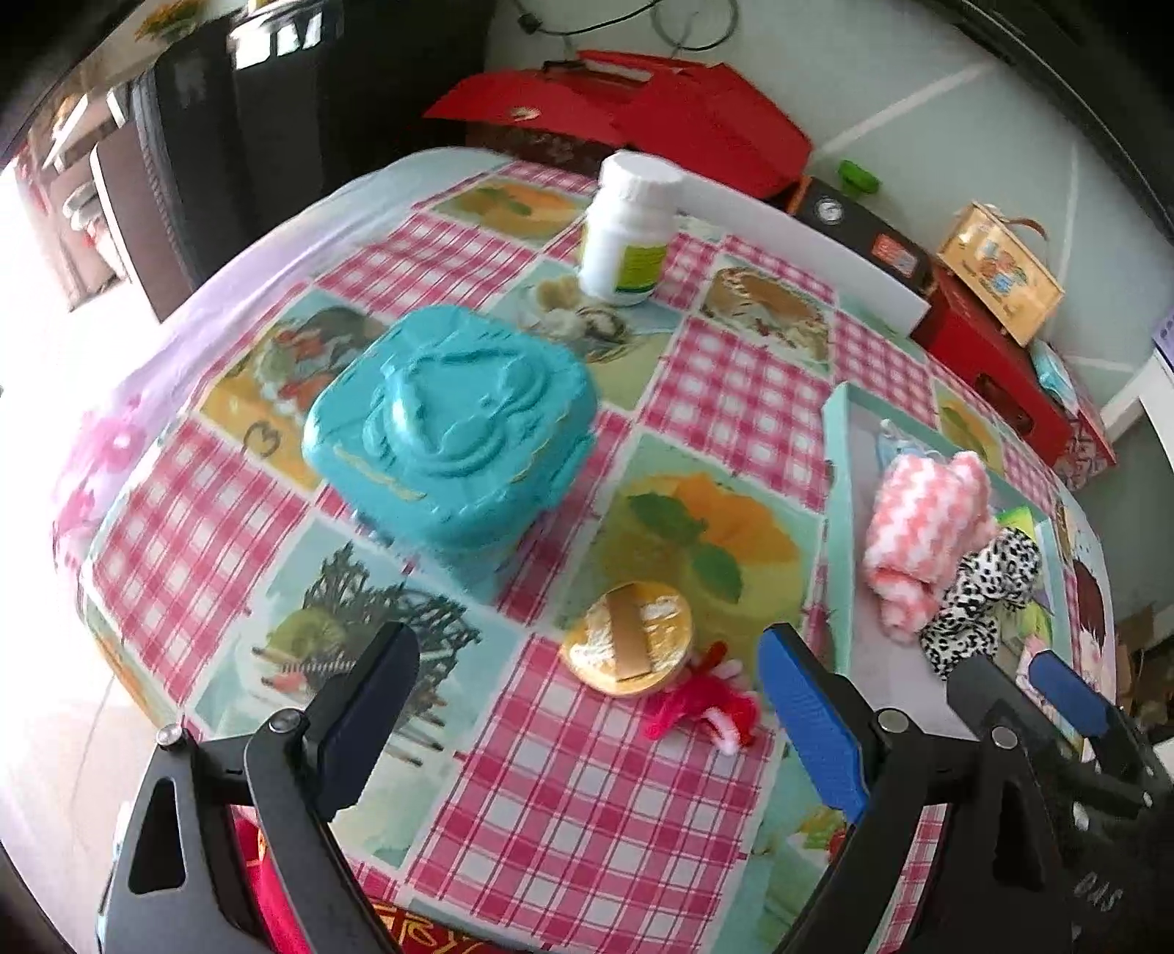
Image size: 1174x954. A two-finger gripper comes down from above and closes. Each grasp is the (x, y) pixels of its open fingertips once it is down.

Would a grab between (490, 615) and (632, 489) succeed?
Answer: No

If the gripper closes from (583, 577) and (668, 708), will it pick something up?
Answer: No

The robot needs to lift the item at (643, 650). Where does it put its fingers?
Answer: [[554, 724], [689, 572]]

